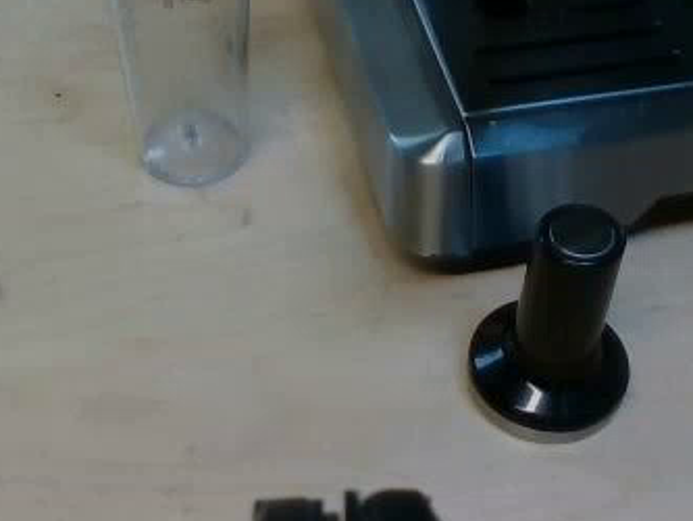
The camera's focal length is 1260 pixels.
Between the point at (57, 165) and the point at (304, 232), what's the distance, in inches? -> 3.8 inches
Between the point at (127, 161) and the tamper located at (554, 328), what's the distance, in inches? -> 7.0 inches
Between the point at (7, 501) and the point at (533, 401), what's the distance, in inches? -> 6.3 inches
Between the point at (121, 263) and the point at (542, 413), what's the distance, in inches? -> 5.9 inches
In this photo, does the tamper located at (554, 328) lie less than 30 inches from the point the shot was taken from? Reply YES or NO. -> YES
